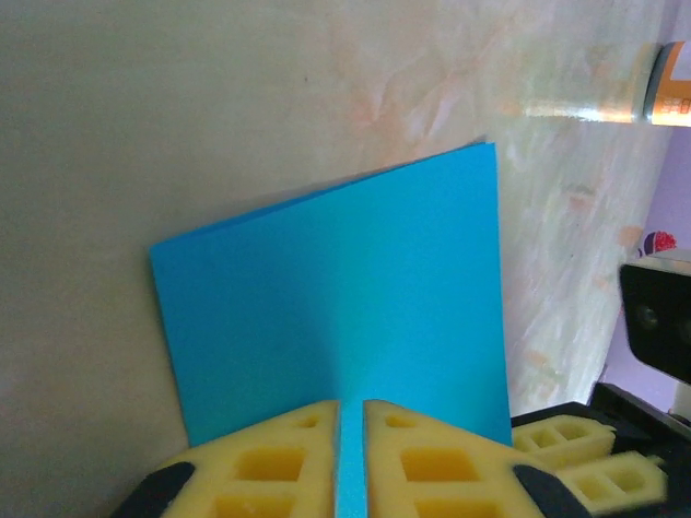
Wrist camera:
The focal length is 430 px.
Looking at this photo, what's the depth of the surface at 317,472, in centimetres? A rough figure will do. It's about 6 centimetres away.
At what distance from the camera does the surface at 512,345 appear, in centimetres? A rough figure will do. I'd say 20 centimetres.
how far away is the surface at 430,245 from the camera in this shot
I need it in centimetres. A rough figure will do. Roughly 11 centimetres.
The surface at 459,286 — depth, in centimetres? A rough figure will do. 12 centimetres.
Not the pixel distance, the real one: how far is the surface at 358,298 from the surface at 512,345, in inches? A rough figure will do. About 5 inches, straight-line.
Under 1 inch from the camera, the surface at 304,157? No.
